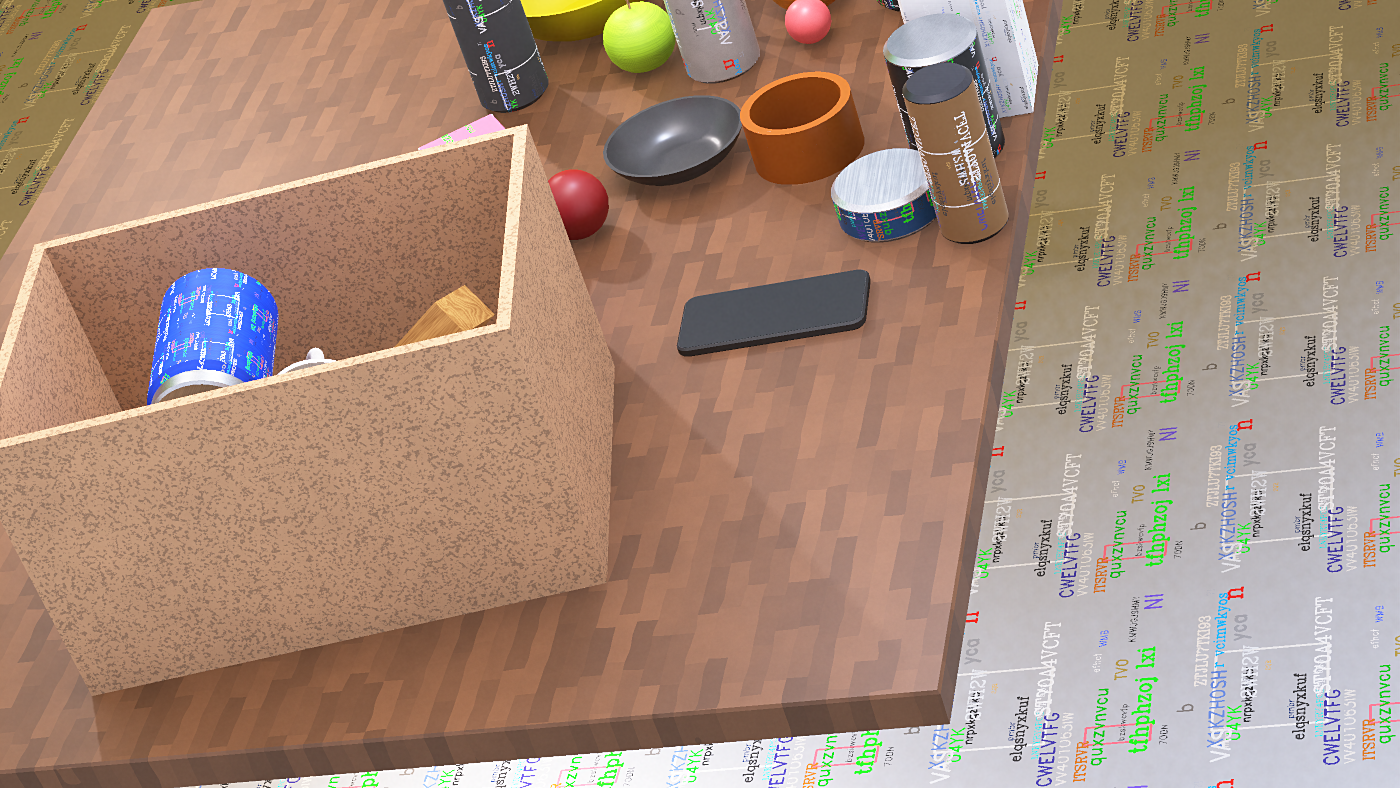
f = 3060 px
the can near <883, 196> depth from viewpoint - 2.34 metres.
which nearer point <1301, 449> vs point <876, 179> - Point <876, 179>.
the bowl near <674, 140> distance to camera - 2.56 metres.
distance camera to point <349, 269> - 2.26 metres.
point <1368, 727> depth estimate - 2.94 metres.
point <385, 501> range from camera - 2.07 metres.
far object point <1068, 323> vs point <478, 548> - Point <1068, 323>.
